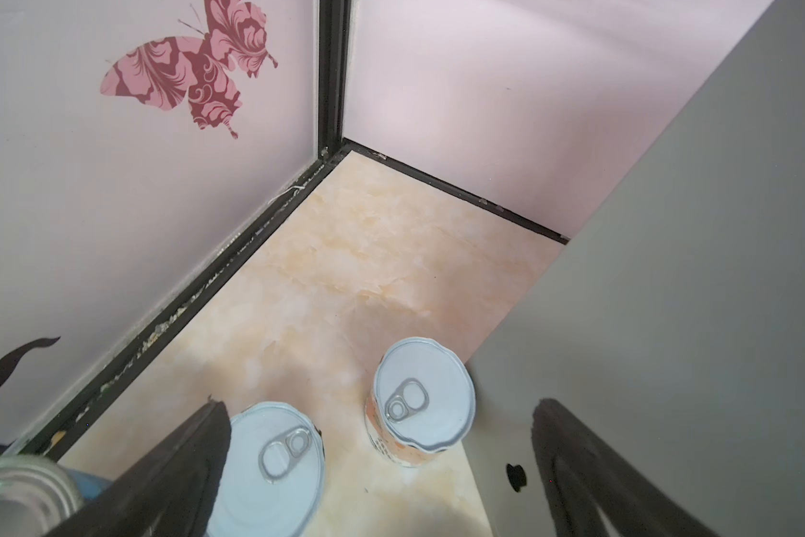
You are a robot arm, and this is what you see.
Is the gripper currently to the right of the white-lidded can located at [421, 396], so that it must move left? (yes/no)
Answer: no
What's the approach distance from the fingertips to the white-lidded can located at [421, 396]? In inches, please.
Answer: 3.8 inches
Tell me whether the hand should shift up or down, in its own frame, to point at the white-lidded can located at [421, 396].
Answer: down
